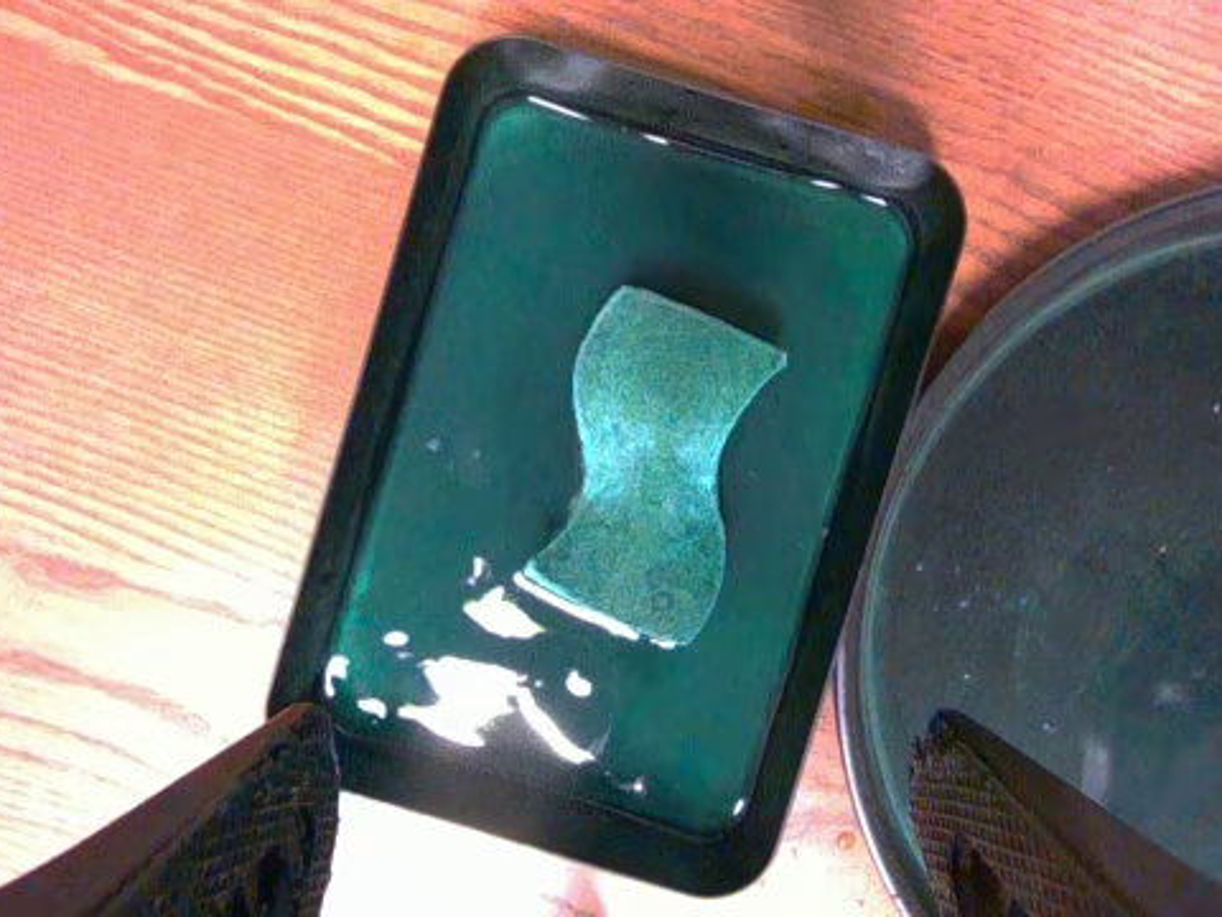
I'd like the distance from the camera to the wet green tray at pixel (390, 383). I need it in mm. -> around 311 mm
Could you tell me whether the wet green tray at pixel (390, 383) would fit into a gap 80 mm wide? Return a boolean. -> false
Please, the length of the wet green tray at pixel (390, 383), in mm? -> around 276 mm
